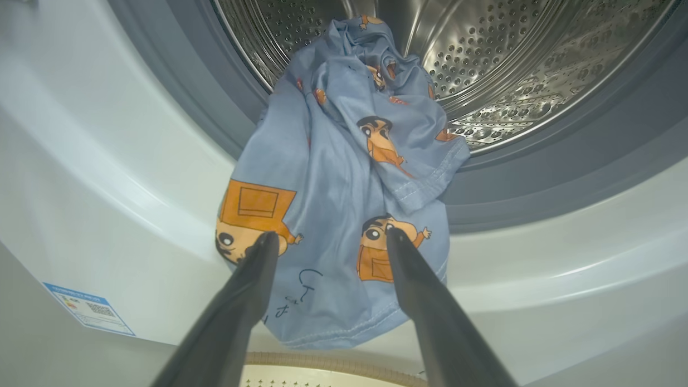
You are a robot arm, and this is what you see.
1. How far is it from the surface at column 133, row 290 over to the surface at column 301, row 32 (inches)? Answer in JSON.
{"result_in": 17.1}
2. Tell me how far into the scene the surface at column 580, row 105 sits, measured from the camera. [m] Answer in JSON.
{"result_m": 0.210}
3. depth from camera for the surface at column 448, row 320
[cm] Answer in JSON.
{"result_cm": 6.9}
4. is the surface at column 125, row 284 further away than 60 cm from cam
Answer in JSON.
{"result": false}
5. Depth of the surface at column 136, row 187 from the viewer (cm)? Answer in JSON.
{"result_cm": 16.3}
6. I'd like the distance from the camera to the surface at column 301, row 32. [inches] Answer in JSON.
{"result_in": 17.7}
